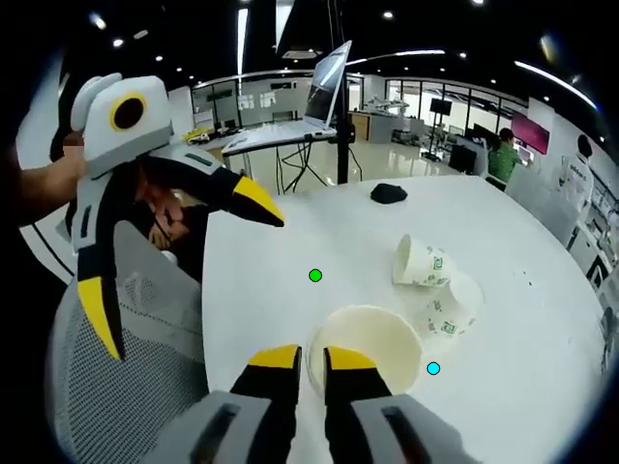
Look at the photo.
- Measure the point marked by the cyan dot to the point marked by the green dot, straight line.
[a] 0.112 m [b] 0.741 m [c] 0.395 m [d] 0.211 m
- d
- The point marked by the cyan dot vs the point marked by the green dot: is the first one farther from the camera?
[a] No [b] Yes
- a
